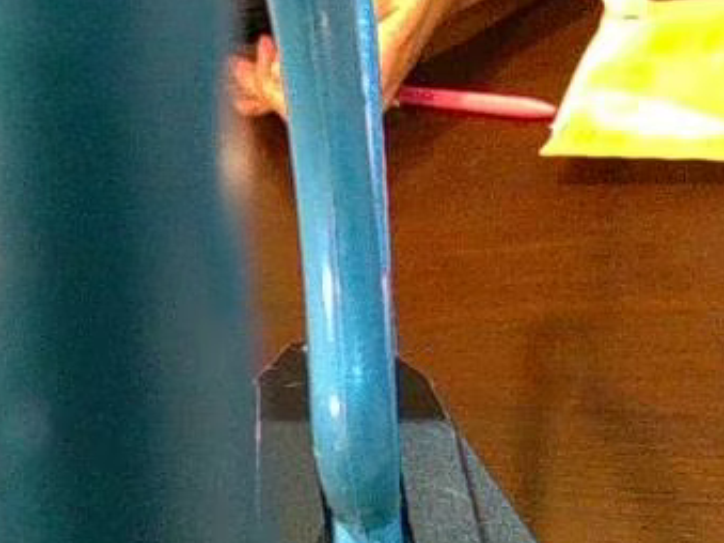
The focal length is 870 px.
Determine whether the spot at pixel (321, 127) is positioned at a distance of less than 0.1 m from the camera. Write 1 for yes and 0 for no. 1
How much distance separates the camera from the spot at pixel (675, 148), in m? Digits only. 0.331
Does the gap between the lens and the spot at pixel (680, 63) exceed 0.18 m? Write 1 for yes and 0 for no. 1
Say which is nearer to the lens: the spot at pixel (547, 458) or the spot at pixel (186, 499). spot at pixel (186, 499)
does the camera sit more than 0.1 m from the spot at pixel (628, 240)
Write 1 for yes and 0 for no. 1
